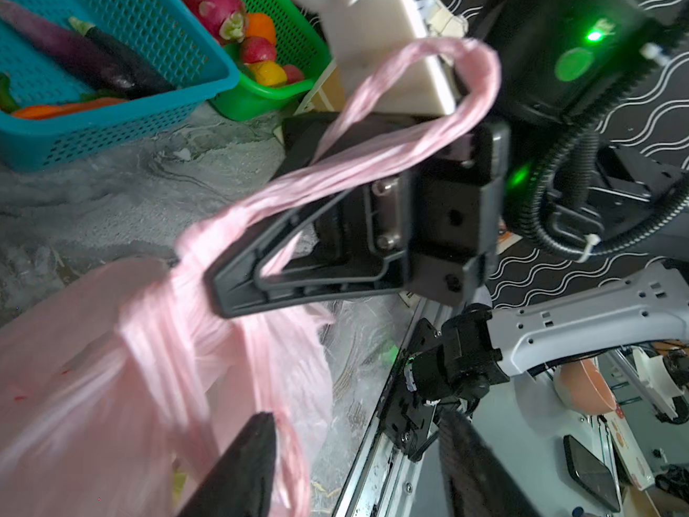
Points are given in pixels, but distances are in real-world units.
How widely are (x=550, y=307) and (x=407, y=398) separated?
21.8 centimetres

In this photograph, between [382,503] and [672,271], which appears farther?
[382,503]

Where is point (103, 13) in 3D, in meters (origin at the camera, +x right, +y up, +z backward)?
(-0.318, 0.302, -0.456)

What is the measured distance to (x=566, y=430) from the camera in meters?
0.728

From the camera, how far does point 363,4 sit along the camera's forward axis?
11.8cm

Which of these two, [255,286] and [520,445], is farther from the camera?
[520,445]

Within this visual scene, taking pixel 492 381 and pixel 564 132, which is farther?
pixel 492 381

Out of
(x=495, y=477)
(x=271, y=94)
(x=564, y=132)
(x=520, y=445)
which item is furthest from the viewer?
(x=520, y=445)

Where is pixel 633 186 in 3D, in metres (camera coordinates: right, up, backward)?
(0.186, 0.044, -0.215)

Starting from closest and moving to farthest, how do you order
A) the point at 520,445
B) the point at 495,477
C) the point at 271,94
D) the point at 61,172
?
the point at 495,477
the point at 61,172
the point at 271,94
the point at 520,445

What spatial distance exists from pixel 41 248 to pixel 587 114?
429 millimetres

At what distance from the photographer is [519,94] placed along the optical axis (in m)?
0.163

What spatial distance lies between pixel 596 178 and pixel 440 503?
425 millimetres

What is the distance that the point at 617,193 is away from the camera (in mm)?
207

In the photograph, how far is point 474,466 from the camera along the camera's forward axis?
7.3 cm

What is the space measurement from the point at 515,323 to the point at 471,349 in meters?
0.059

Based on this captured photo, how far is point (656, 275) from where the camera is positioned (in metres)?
0.345

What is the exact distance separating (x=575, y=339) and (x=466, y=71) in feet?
1.169

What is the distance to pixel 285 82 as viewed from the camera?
0.580m

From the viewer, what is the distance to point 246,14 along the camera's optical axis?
586 mm

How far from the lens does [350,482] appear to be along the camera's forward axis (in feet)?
1.342

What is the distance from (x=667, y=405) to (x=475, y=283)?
1.387 meters

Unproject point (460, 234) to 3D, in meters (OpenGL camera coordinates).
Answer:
(0.045, 0.009, -0.135)
